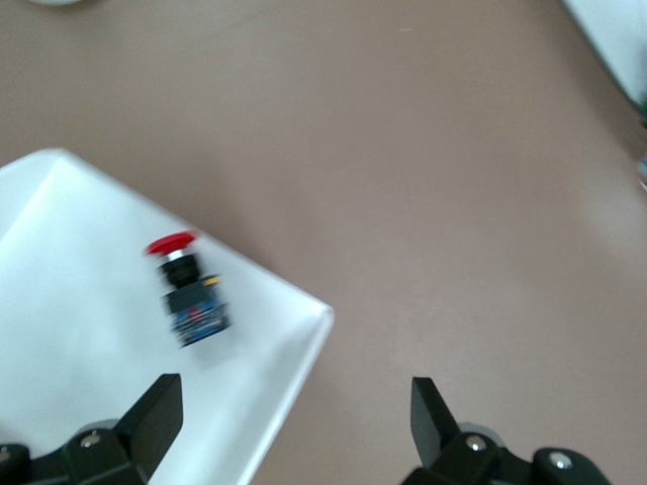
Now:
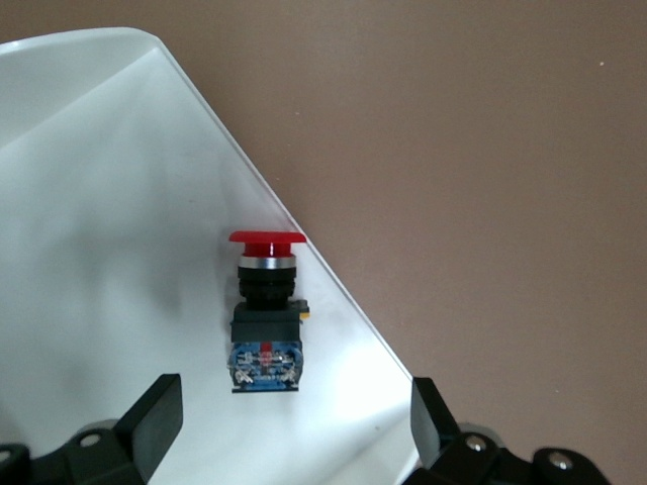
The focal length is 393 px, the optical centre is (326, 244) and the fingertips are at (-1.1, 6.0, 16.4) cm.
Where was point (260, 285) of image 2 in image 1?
[172, 272]
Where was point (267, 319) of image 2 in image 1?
[186, 291]
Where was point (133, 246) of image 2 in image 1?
[91, 286]
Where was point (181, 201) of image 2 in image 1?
[112, 246]
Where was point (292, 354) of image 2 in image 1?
[212, 306]
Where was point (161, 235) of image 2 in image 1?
[107, 274]
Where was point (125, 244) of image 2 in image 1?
[87, 289]
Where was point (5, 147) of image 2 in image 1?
out of view
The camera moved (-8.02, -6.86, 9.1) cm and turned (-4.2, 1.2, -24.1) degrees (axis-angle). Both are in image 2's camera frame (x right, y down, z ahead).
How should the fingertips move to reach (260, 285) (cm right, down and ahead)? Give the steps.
In image 1: (172, 272)
Lens distortion: small
Corrected for the turn = (172, 272) rotated by (4.2, -1.2, 24.1) degrees = (170, 176)
Parallax in y = 176 − 285 = -109 px
Pixels from centre = 176 − 244 = -68 px
Depth = (focal length × move down − pixels from centre × move ahead) / parallax = (393 × (-6.86) − (-68) × 9.1) / (-109) = (-2695.98 − (-618.8)) / (-109) = -2077.18 / (-109) = 19.1 cm
Right of the camera = (x − centre x) × depth / focal length = (260 − 326) × 19.1 / 393 = -3.2 cm
Down from the camera = (y − centre y) × depth / focal length = (285 − 244) × 19.1 / 393 = 2.0 cm
Offset = (right, down, depth) − fingertips = (-3.2, 2.0, 19.1) − (-1.1, 6.0, 16.4) = (-2.1, -4.0, 2.7) cm
Between the fingers? no
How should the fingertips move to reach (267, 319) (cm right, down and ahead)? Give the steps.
In image 1: (186, 291)
Lens distortion: small
Corrected for the turn = (186, 291) rotated by (4.2, -1.2, 24.1) degrees = (176, 200)
Parallax in y = 200 − 319 = -119 px
Pixels from centre = 200 − 244 = -44 px
Depth = (focal length × move down − pixels from centre × move ahead) / parallax = (393 × (-6.86) − (-44) × 9.1) / (-119) = (-2695.98 − (-400.4)) / (-119) = -2295.58 / (-119) = 19.3 cm
Right of the camera = (x − centre x) × depth / focal length = (267 − 326) × 19.3 / 393 = -2.9 cm
Down from the camera = (y − centre y) × depth / focal length = (319 − 244) × 19.3 / 393 = 3.7 cm
Offset = (right, down, depth) − fingertips = (-2.9, 3.7, 19.3) − (-1.1, 6.0, 16.4) = (-1.8, -2.3, 2.9) cm
Between the fingers? no
